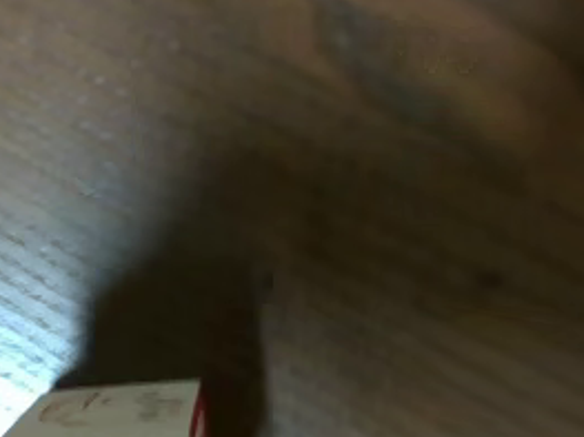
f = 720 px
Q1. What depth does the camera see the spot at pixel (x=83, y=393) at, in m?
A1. around 0.125 m

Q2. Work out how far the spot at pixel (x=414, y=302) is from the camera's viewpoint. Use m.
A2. around 0.134 m

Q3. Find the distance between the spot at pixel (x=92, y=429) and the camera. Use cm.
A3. around 10.5 cm

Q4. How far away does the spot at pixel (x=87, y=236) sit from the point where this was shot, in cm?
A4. around 12.9 cm

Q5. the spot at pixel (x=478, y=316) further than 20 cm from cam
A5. nope

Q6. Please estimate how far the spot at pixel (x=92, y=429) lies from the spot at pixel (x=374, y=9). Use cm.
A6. around 8.4 cm

